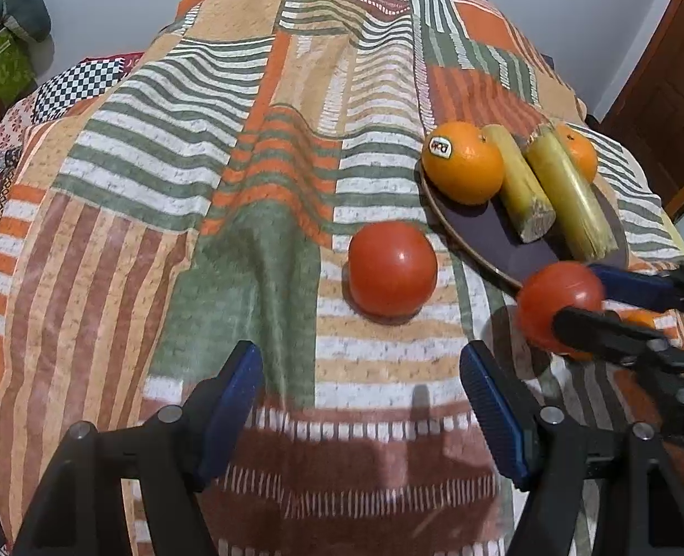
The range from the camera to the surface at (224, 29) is 0.328 meters.
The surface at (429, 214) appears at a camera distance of 0.226 meters.
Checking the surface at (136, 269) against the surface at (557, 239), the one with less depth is the surface at (136, 269).
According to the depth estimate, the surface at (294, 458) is 0.132 meters from the camera.
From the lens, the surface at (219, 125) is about 0.243 meters away.
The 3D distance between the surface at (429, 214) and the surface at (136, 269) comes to 0.195 meters.
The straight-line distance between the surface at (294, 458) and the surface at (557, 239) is 0.239 meters.
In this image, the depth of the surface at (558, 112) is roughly 0.410 meters.
